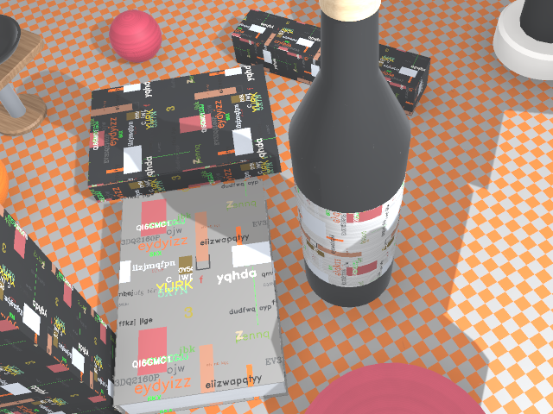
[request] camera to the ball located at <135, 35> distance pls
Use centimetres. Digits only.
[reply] 65.1
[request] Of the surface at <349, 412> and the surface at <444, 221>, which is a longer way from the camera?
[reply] surface at <444, 221>
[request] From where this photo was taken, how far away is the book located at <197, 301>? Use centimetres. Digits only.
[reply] 48.7
